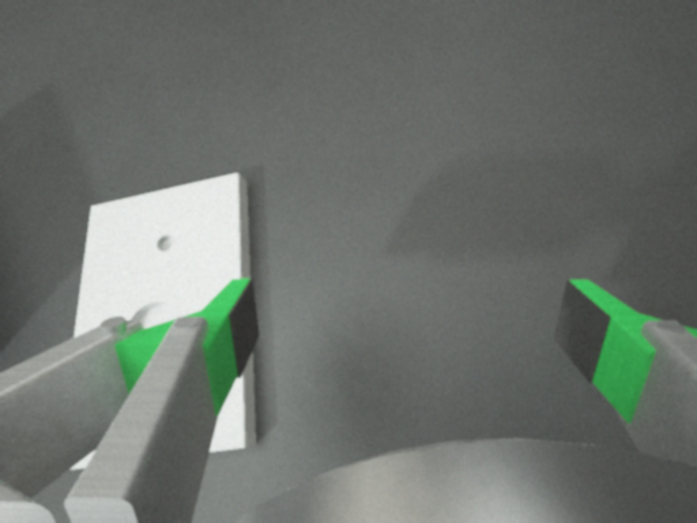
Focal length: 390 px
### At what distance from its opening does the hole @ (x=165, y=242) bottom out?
about 0.4 cm

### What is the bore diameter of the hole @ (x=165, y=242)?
about 0.8 cm

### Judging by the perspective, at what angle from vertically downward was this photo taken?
about 23 degrees

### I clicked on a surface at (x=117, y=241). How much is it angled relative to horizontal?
about 0 degrees

